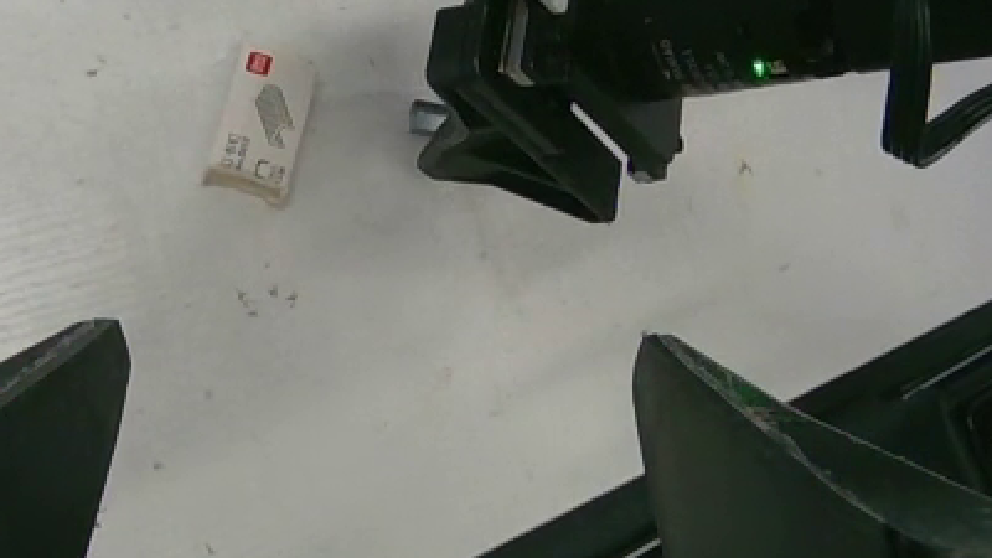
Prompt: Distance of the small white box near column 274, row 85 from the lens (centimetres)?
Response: 35.5 cm.

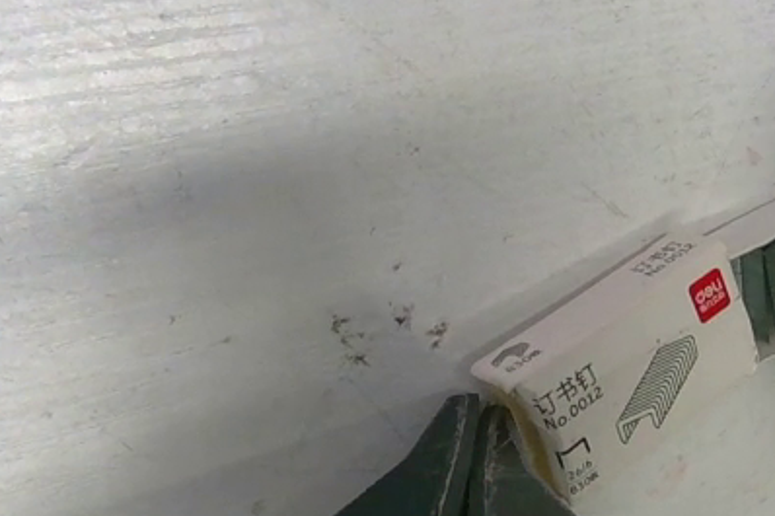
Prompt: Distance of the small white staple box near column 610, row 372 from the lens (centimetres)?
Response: 14.0 cm.

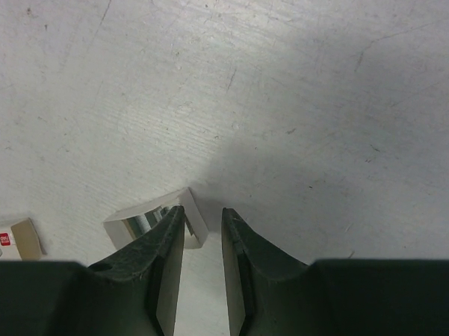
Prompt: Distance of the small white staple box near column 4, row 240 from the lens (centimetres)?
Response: 18.9 cm.

